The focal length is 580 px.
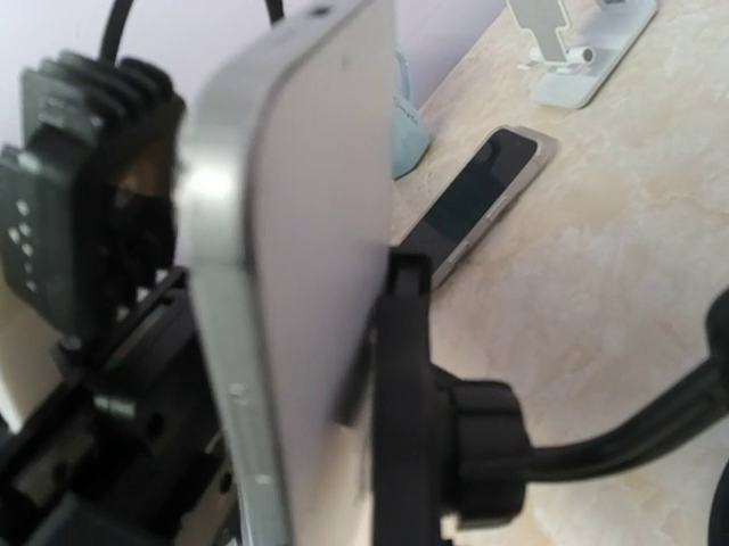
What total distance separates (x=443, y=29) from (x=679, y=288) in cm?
47.5

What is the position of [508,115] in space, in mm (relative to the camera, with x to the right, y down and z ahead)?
(124, -131, 464)

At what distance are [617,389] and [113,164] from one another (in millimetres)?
242

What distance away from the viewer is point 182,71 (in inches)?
22.65

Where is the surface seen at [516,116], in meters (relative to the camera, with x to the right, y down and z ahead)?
(0.127, -0.127, 0.453)

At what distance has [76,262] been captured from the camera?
92mm

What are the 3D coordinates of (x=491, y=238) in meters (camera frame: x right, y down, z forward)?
(0.091, -0.024, 0.394)

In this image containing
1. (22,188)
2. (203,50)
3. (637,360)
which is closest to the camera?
(22,188)

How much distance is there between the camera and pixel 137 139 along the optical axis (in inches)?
3.82

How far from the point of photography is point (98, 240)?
9.7 centimetres

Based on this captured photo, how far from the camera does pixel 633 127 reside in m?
0.340

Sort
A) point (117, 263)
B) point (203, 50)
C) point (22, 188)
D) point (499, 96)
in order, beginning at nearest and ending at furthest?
point (22, 188)
point (117, 263)
point (499, 96)
point (203, 50)

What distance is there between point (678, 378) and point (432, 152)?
0.346 meters

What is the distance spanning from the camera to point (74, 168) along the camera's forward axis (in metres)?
0.082

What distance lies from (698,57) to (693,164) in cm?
9.2

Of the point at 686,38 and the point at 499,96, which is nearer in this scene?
the point at 686,38

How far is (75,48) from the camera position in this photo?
1.747ft

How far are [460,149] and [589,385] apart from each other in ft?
0.915

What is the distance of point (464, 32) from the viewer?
640 mm

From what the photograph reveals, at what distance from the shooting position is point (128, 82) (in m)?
0.096

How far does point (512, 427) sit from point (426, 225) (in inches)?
13.96

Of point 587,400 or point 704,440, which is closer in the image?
point 704,440
